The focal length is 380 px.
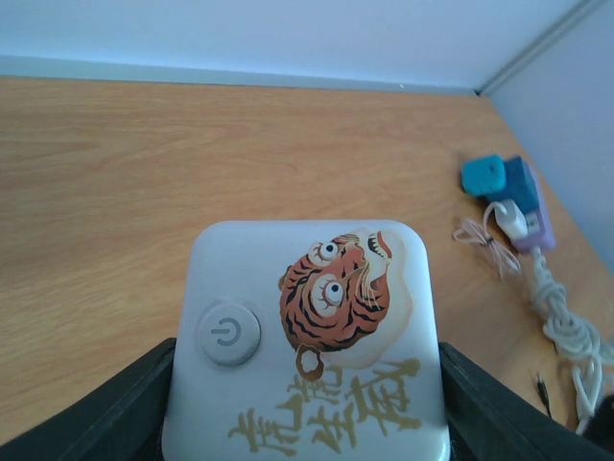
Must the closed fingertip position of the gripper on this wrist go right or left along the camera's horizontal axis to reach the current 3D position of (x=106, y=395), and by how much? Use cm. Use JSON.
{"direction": "left", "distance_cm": 3.5}

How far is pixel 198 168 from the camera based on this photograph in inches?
13.24

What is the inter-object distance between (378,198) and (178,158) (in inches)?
9.19

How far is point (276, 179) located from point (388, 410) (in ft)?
1.05

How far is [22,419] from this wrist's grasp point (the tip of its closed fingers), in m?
0.20

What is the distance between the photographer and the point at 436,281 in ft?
1.42

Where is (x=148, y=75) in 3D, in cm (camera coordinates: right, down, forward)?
(-15.3, -14.9, 36.6)

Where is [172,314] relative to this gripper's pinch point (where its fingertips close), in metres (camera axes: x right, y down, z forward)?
(-0.094, 0.028, 0.171)

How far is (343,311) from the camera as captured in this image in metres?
0.08

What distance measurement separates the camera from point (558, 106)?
2.445 feet

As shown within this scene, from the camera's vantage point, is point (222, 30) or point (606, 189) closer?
point (222, 30)

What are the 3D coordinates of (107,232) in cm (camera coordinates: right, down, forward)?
(-14.2, 0.4, 27.0)

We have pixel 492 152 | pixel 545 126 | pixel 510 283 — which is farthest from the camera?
pixel 545 126

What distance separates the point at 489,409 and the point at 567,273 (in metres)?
0.69

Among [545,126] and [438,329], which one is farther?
[545,126]

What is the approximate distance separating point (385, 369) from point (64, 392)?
0.718 feet

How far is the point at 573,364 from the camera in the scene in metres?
0.49

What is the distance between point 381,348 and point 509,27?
0.76 metres

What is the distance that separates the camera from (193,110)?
364mm

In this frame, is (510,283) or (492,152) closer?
(510,283)

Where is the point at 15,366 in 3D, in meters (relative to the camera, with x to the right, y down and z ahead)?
(-0.162, 0.078, 0.210)

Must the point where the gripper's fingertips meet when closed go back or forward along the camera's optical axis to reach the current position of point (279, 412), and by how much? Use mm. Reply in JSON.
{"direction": "back", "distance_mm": 21}

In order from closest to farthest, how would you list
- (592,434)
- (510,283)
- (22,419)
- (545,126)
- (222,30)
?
(22,419) → (592,434) → (222,30) → (510,283) → (545,126)

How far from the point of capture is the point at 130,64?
0.36 m

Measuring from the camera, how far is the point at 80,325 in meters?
0.23

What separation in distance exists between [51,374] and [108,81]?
0.801 ft

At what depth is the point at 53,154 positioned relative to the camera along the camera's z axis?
0.905 ft
